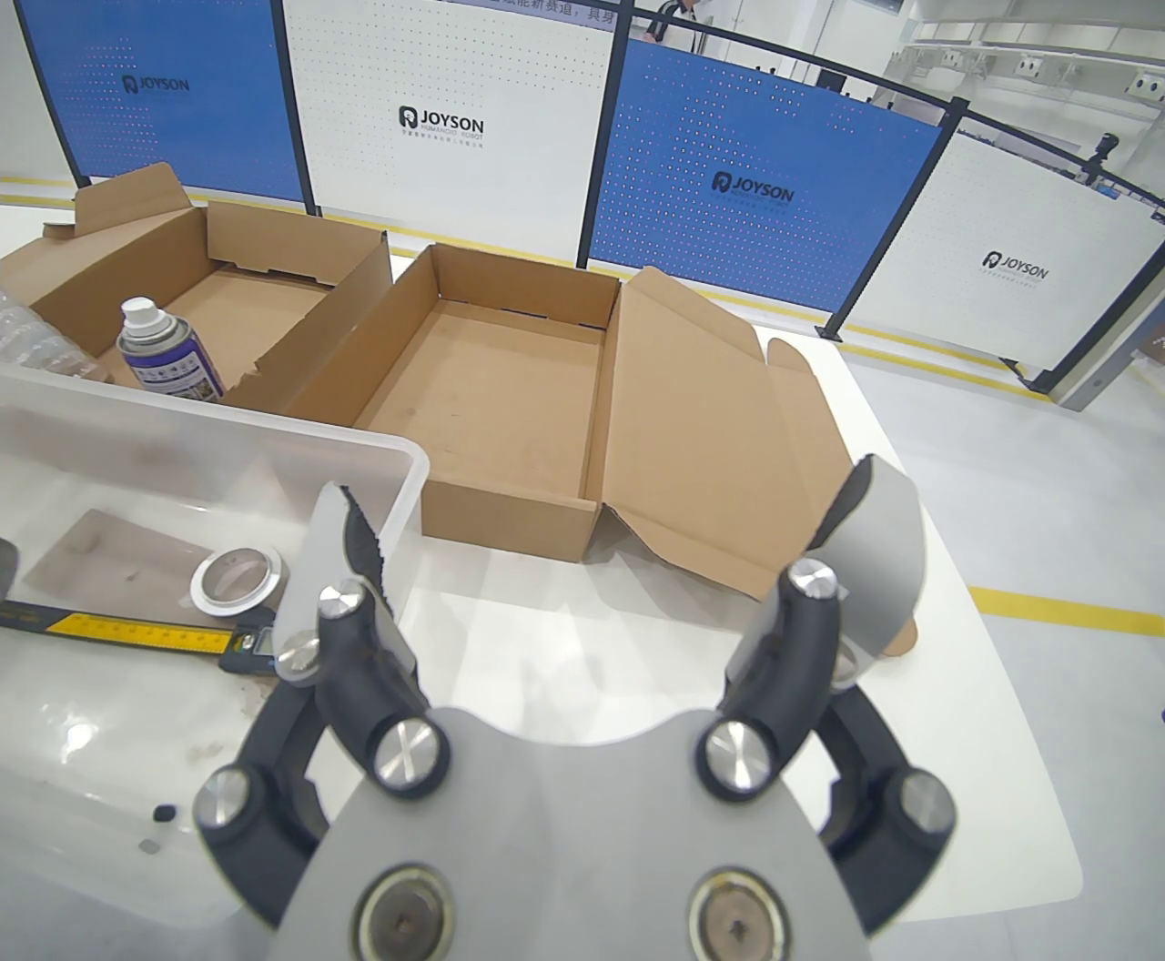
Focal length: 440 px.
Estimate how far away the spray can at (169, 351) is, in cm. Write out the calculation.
Real size ≈ 4.4 cm
Edge pixels: (132, 372), (198, 336)
Apparent size = √((198 − 132)² + (372 − 336)²) = 75 px
Distance from the camera = focal length × real size ÷ apparent size = 440 × 4.4 ÷ 75 = 25.8 cm
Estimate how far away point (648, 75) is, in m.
1.775
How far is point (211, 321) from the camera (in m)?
0.416
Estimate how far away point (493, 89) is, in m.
1.862
